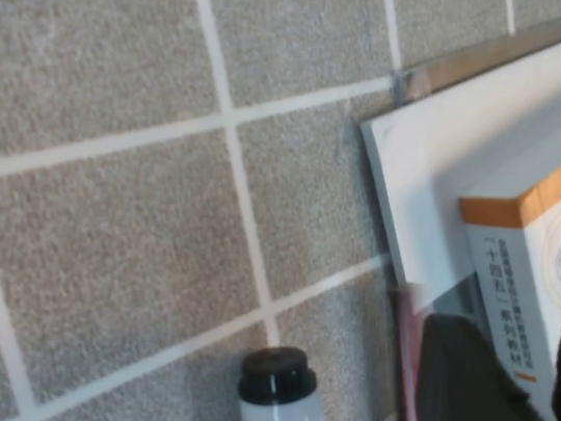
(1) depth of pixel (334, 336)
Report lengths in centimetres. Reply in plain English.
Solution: Pixel (334, 336) sits 13.8 cm from the camera.
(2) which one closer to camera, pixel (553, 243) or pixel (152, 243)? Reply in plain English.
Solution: Of pixel (553, 243) and pixel (152, 243), the camera is closer to pixel (152, 243).
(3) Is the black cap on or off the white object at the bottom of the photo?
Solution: The cap is on
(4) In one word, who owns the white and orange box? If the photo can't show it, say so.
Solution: Unknown
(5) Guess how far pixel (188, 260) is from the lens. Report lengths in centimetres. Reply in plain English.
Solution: Seen from the camera, pixel (188, 260) lies at a depth of 11.5 cm.
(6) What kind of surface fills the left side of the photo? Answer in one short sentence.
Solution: It is a speckled grey-brown tiled surface with pale grout lines.
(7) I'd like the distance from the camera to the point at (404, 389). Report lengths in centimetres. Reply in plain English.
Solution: The camera sees the point at (404, 389) at a depth of 15.0 cm.
